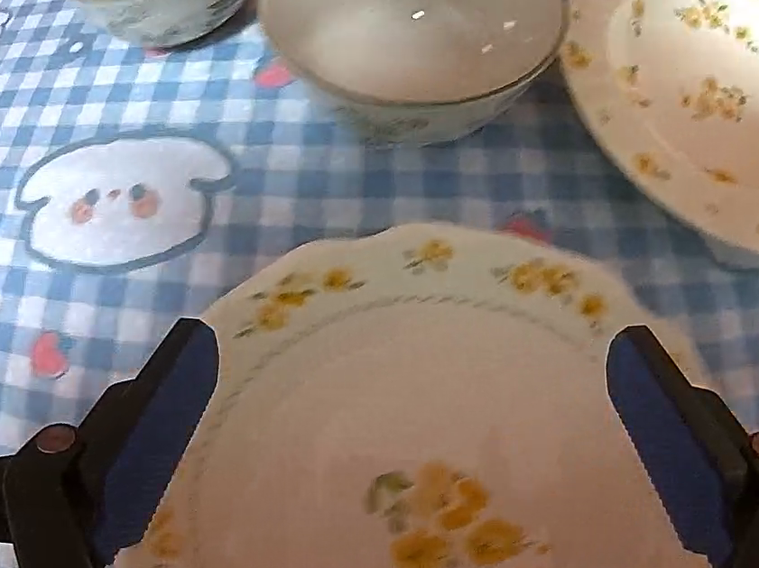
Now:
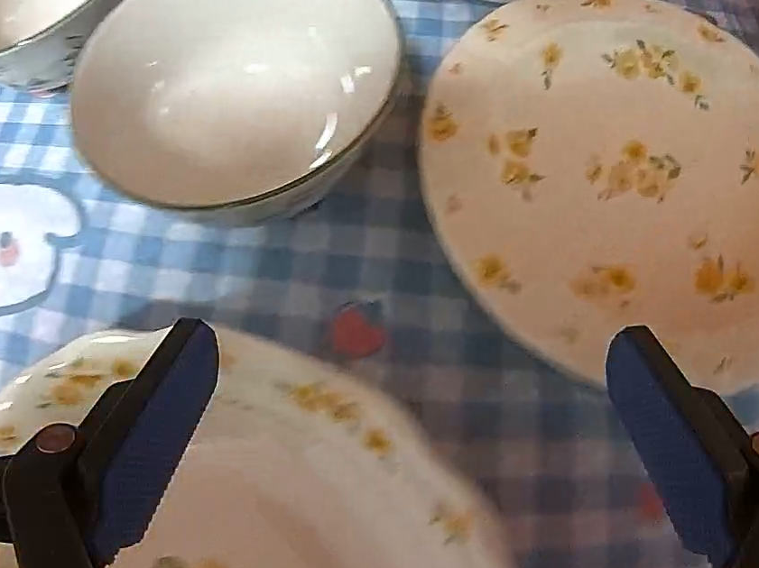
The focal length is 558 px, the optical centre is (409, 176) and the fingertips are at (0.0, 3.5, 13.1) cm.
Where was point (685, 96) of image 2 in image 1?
[738, 42]
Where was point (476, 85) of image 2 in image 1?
[593, 28]
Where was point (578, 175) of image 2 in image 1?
[675, 101]
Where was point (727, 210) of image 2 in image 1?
out of view
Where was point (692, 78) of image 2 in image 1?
[742, 28]
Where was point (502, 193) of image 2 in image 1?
[632, 110]
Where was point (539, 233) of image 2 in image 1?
[664, 141]
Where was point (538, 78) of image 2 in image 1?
[631, 27]
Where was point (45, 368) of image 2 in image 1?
[250, 290]
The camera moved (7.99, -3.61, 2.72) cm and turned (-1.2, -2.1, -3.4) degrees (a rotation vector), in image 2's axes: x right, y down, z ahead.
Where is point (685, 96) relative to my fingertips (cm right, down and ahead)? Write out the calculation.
Match in image 1: (738, 42)
Lens distortion: too large to triangulate
Estimated depth ≈ 26.0 cm
Right of the camera ≈ 14.2 cm
Down from the camera ≈ -4.1 cm
From the fingertips = (right, down, depth) - fingertips = (14.2, -4.1, 26.0) - (0.0, 3.5, 13.1) = (14.2, -7.6, 12.9) cm
Between the fingers? no
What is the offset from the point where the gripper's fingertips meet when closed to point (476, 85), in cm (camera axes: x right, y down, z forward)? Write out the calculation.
Match in image 1: (593, 28)
Lens distortion: too large to triangulate
Estimated depth ≈ 23.3 cm
Right of the camera = (x - centre x) · depth / focal length = (476 - 409) · 23.3 / 558 = 2.8 cm
Down from the camera = (y - centre y) · depth / focal length = (85 - 176) · 23.3 / 558 = -3.8 cm
From the fingertips = (right, down, depth) - fingertips = (2.8, -3.8, 23.3) - (0.0, 3.5, 13.1) = (2.8, -7.3, 10.2) cm
Between the fingers? no
